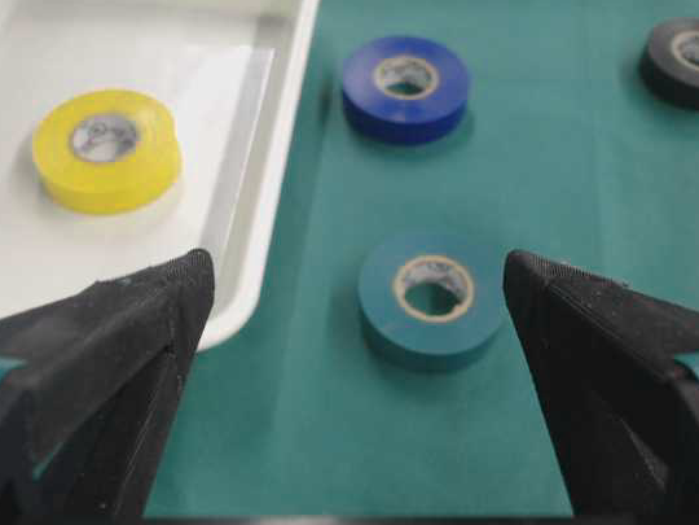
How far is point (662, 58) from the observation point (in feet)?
1.625

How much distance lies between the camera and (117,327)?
0.375ft

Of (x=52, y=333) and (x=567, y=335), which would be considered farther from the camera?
(x=567, y=335)

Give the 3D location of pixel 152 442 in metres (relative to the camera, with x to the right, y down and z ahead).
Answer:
(-0.032, 0.029, 0.134)

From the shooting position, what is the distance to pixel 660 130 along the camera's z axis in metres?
0.484

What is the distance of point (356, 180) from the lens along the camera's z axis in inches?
17.83

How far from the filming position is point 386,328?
14.82 inches

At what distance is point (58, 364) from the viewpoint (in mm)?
98

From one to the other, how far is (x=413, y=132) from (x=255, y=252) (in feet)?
0.449

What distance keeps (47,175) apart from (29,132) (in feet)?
0.202

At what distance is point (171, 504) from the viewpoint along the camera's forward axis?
0.345m

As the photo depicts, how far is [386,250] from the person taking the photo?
0.403 metres

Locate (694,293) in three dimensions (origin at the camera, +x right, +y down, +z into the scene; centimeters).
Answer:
(17.4, 1.6, 41.5)

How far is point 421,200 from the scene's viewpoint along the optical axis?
17.54 inches

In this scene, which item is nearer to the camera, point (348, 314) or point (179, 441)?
point (179, 441)

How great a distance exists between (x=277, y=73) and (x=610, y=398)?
0.390m

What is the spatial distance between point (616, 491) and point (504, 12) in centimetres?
46.9

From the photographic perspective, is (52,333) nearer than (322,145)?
Yes

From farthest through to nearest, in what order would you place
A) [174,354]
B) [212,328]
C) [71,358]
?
[212,328] → [174,354] → [71,358]

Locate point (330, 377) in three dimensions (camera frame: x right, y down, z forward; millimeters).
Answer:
(-9, 53, 381)

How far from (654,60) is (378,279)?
9.36 inches

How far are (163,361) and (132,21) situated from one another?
0.431 meters

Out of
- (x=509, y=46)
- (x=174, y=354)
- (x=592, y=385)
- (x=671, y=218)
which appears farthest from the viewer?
(x=509, y=46)
